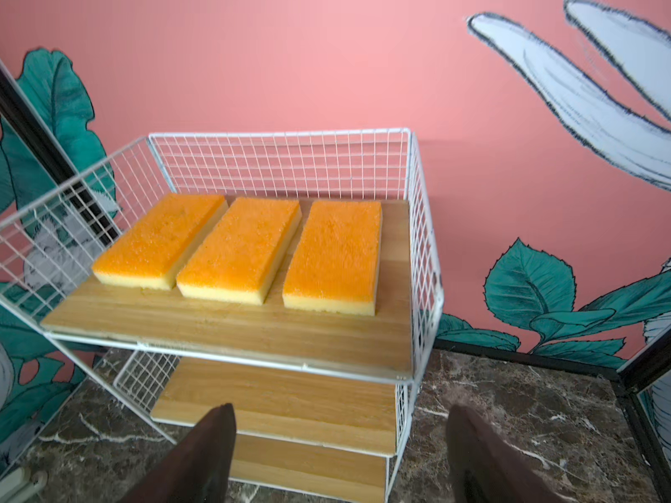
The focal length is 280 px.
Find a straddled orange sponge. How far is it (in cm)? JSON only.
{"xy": [331, 278], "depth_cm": 21.2}
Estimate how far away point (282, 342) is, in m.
0.197
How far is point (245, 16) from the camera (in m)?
0.379
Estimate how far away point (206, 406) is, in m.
0.339
